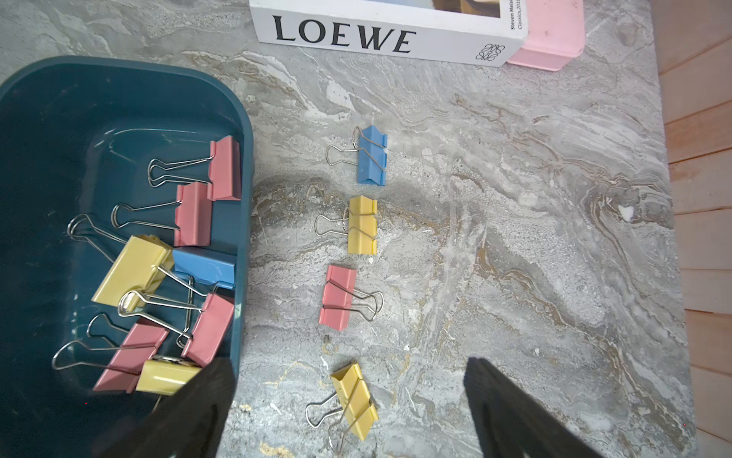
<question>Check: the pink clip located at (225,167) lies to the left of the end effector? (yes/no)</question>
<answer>yes</answer>
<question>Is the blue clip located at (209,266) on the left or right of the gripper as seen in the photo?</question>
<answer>left</answer>
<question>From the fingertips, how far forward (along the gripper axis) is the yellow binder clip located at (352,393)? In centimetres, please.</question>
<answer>7.6 cm</answer>
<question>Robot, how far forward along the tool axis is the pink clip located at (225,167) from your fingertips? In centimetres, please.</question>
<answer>15.9 cm</answer>
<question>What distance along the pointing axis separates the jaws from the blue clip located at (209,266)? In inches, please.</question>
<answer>4.6 in</answer>
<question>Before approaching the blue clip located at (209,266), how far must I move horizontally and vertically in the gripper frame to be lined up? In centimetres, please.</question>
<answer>12.1 cm to the left, then 3.7 cm down</answer>
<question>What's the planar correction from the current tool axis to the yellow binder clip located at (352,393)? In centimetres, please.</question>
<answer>0.1 cm to the left, then 13.4 cm down</answer>
